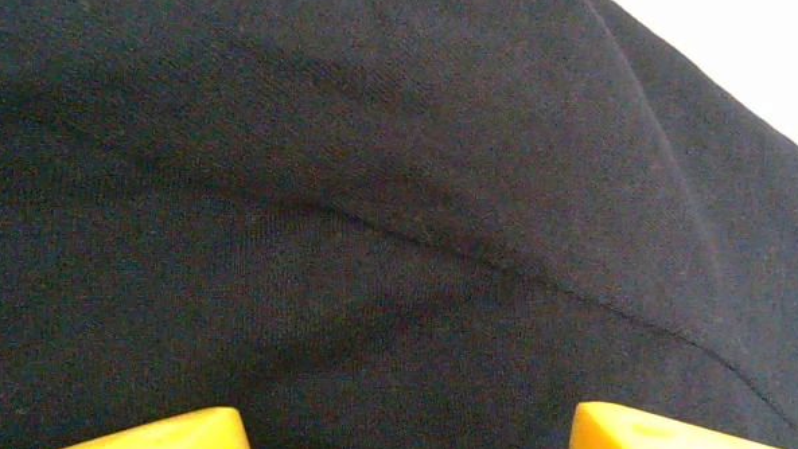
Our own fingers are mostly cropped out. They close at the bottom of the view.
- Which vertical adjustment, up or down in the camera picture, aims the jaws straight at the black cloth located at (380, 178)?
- In the picture, up.
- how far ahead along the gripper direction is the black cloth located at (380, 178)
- Looks like 0.7 inches.
